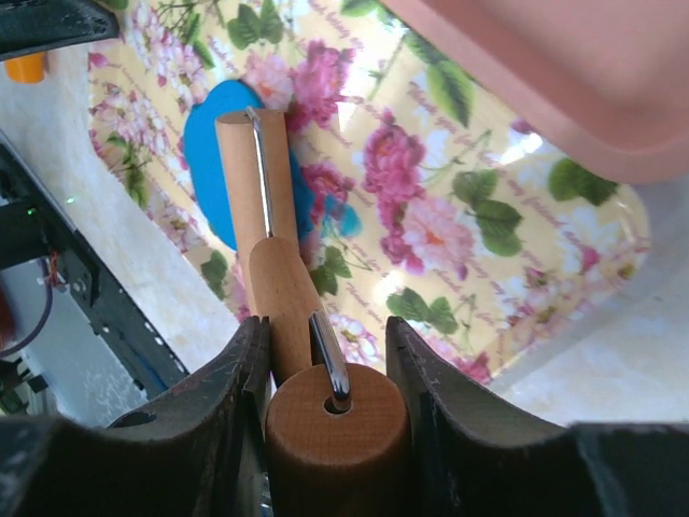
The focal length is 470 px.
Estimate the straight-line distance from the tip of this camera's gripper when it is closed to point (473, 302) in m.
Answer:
0.07

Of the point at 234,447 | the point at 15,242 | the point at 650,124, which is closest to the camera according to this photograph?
the point at 234,447

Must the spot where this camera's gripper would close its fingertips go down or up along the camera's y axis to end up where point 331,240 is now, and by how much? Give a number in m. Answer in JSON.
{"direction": "up", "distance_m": 0.030}

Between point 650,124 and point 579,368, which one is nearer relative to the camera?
point 650,124

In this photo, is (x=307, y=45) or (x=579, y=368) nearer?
(x=579, y=368)

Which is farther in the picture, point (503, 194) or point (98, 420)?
point (98, 420)

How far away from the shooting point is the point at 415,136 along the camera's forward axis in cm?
18.2

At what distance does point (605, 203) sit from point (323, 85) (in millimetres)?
121

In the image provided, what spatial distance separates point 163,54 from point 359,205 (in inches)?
5.98

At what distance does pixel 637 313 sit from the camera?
0.15 m

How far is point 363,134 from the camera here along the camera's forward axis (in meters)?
0.20

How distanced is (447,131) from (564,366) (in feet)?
0.33

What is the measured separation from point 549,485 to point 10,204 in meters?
0.58

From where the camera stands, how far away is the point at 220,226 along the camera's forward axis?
0.952ft

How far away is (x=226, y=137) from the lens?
0.656ft

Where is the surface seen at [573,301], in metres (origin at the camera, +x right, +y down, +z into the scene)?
(0.079, 0.015, 0.159)

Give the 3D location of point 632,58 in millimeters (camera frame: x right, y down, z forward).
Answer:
(78, -54, 124)

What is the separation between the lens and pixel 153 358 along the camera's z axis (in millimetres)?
465

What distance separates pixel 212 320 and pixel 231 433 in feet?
0.98

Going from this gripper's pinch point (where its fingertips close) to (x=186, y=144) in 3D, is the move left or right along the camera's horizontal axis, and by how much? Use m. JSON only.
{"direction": "left", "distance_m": 0.092}

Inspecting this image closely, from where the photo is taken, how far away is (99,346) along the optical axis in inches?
21.93

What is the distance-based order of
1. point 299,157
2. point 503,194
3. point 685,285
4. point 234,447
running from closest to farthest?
1. point 234,447
2. point 685,285
3. point 503,194
4. point 299,157

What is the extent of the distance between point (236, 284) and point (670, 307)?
0.24 m

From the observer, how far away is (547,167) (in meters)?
0.16

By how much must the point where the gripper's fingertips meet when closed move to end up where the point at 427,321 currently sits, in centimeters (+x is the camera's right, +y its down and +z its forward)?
(4.1, 0.8, 6.7)

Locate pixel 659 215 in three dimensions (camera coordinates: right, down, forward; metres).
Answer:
(0.096, -0.013, 0.140)

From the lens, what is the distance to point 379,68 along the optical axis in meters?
0.18
